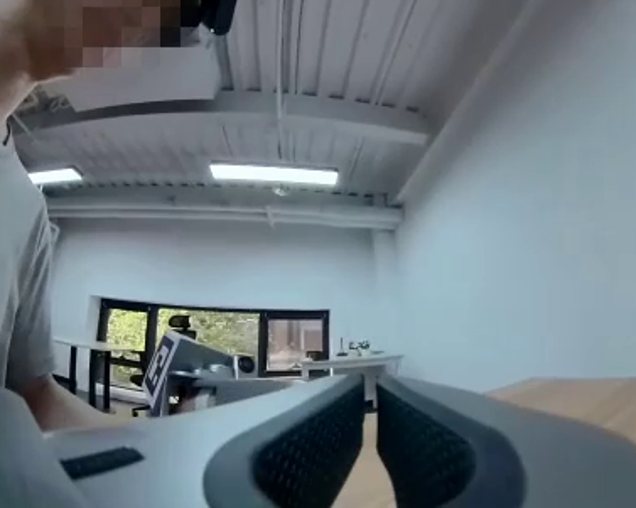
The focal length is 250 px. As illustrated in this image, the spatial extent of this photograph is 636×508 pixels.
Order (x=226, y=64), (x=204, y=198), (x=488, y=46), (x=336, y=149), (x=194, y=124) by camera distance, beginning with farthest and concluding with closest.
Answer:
(x=204, y=198), (x=336, y=149), (x=194, y=124), (x=226, y=64), (x=488, y=46)

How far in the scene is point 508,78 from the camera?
115.1 cm

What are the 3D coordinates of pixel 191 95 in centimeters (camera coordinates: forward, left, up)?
(189.0, 110.9, 131.6)

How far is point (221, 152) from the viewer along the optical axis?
285.4 centimetres

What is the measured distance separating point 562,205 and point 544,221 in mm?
149

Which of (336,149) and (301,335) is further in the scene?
(301,335)

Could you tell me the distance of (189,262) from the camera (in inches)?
146.32

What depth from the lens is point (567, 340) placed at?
2.754ft

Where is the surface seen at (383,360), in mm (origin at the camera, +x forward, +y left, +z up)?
(2375, -634, -1072)

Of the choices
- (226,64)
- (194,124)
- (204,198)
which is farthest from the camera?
(204,198)

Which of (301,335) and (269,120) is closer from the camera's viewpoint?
(269,120)

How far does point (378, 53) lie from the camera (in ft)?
5.476

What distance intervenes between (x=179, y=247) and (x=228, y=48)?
288.2 centimetres

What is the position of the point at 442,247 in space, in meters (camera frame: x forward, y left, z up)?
(2.148, -1.140, 0.061)

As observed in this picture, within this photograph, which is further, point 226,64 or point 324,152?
point 324,152

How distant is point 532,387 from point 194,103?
2.905 metres

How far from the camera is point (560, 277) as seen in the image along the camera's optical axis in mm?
911

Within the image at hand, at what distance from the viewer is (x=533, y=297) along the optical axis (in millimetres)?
1088

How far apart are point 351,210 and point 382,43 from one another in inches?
83.12

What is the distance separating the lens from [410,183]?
2.793 meters

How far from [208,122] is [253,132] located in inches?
20.13

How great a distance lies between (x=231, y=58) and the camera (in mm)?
1798

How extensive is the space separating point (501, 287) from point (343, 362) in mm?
1574
